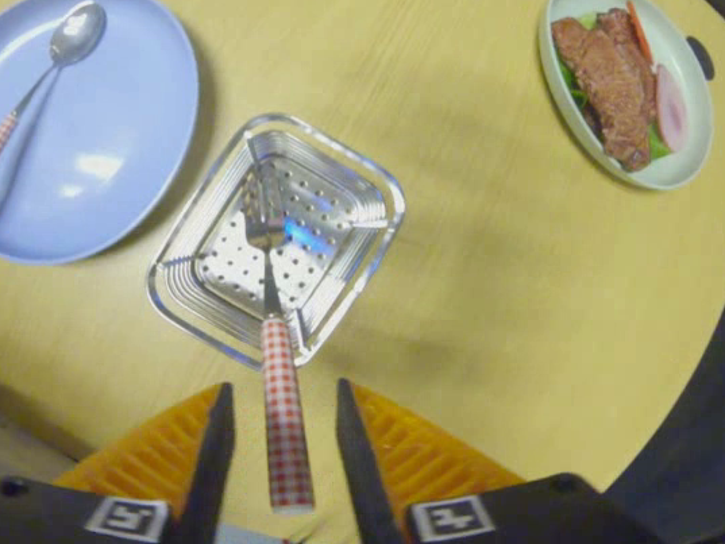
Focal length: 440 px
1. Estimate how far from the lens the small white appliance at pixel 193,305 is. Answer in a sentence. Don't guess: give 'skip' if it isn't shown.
skip
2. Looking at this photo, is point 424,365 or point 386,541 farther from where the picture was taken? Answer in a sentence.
It's point 424,365.
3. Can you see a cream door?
No
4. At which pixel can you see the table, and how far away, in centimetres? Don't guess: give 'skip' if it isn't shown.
370,51, 26 cm
